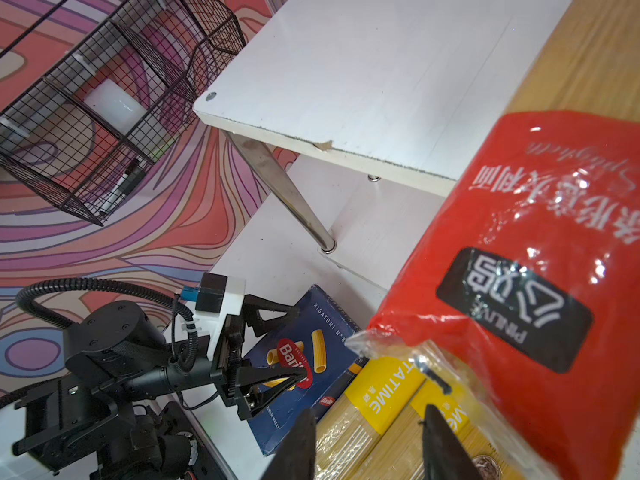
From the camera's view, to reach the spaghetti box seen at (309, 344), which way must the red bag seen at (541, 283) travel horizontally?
left
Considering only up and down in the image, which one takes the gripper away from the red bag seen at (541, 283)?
down
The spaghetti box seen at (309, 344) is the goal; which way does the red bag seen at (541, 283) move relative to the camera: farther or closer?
farther
